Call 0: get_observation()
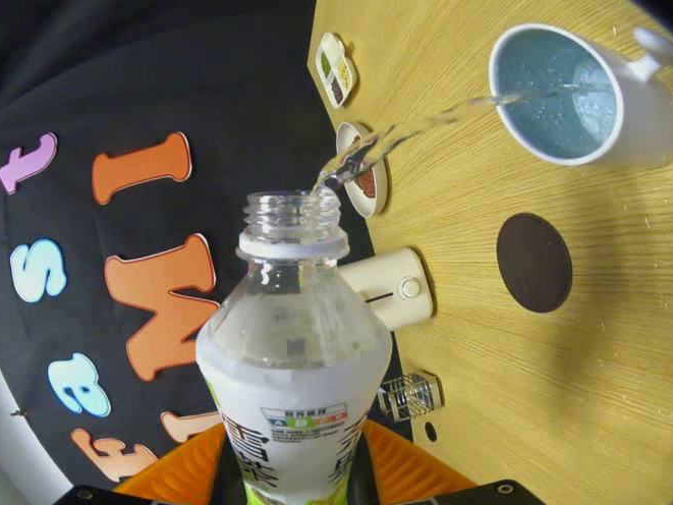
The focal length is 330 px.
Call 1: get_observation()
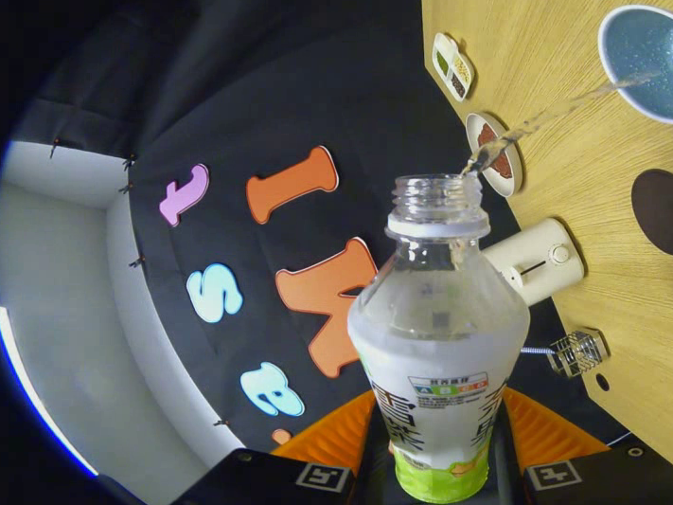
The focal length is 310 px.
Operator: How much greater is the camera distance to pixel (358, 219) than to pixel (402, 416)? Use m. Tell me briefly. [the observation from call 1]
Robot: Depth difference is 0.703 m.
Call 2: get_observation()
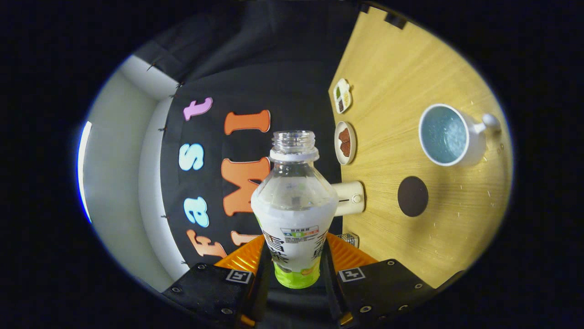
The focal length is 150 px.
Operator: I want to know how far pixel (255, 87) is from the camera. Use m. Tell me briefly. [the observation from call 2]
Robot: 0.823 m, roughly.
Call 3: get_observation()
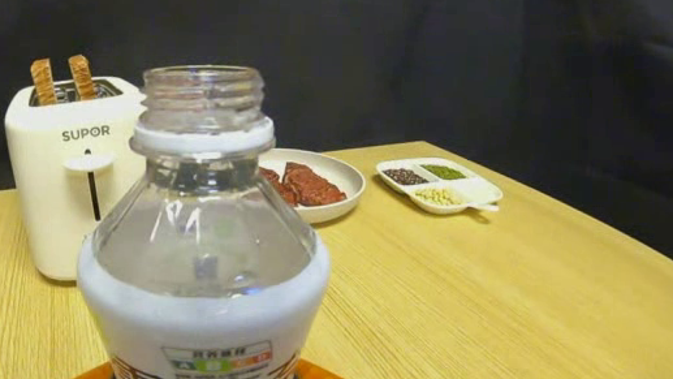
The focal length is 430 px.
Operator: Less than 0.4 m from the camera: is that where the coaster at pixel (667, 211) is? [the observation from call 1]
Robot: Yep
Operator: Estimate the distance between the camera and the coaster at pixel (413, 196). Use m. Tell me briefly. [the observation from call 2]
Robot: Approximately 0.259 m.
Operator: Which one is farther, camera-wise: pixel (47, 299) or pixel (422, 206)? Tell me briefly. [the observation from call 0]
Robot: I'd go with pixel (47, 299).
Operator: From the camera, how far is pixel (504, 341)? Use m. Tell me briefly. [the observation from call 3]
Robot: About 0.337 m from the camera.
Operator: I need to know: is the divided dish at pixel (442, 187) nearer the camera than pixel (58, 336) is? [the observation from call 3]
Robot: Nope
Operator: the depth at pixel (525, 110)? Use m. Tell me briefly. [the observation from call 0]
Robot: Maybe 0.154 m.
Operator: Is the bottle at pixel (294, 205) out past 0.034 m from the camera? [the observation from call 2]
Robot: Yep
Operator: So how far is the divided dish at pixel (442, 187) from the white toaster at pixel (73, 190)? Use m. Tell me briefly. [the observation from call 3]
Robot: approx 0.459 m
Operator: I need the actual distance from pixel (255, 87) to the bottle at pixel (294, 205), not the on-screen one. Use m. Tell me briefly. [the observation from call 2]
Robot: Best guess: 1.019 m.
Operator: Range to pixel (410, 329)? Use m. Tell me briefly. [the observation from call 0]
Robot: Around 0.583 m.
